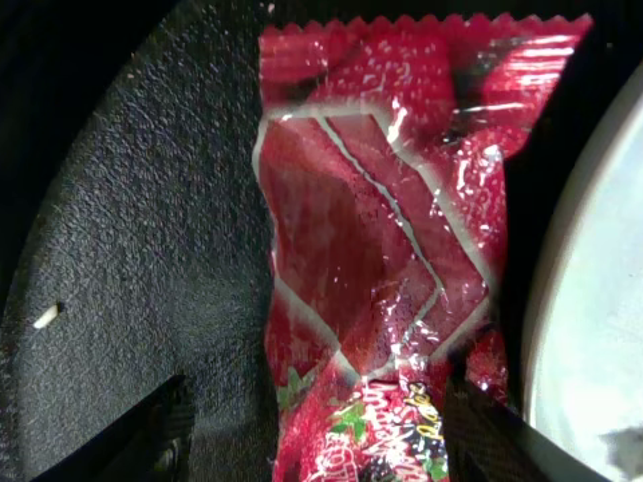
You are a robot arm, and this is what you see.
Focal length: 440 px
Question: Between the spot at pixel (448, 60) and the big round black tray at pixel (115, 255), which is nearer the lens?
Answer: The spot at pixel (448, 60) is the nearer one.

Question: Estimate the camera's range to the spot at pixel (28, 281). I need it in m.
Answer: I'd say 0.088 m.

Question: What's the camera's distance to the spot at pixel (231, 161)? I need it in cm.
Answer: The depth is 8.3 cm.

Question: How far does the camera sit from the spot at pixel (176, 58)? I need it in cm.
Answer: 7.6 cm from the camera.

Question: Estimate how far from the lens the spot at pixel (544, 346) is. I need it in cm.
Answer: Looks like 9.0 cm.

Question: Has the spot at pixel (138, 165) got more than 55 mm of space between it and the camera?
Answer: Yes

